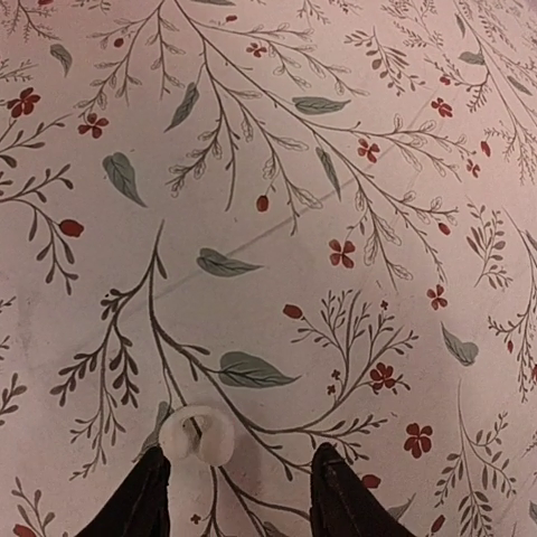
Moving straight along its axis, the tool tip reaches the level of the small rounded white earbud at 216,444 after 3 centimeters.
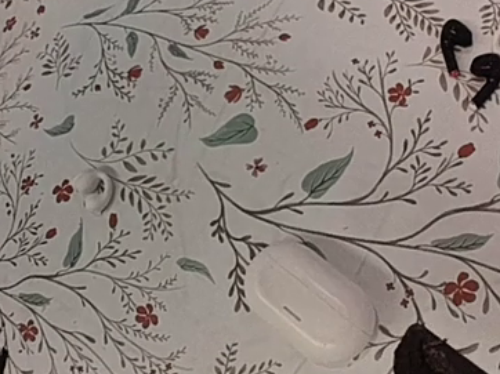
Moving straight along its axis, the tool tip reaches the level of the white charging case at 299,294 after 8 centimeters.
